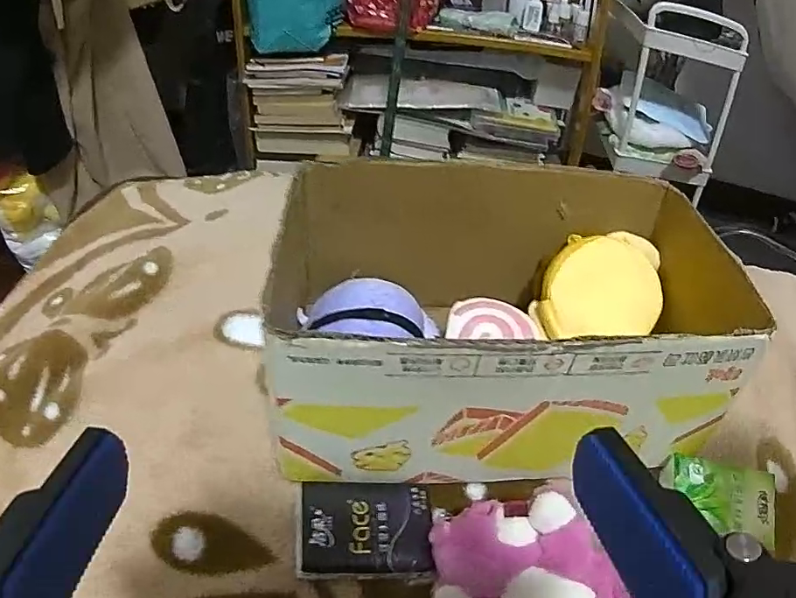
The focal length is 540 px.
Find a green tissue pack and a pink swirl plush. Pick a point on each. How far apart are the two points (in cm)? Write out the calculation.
Green tissue pack: pixel (722, 493), depth ≈ 22.5 cm
Pink swirl plush: pixel (491, 321), depth ≈ 28.1 cm
Gap in the image plane ≈ 15.9 cm
Depth gap = 28.1 - 22.5 = 5.6 cm
Total distance = √(gap in the image plane² + depth gap²) = √(15.9² + 5.6²) = 16.9 cm
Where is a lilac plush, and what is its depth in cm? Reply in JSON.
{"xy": [369, 306], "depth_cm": 29.3}
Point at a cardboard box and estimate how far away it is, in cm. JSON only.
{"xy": [500, 407], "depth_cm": 22.1}
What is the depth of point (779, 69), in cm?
74.9
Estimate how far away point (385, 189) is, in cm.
31.6
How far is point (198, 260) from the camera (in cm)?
41.7
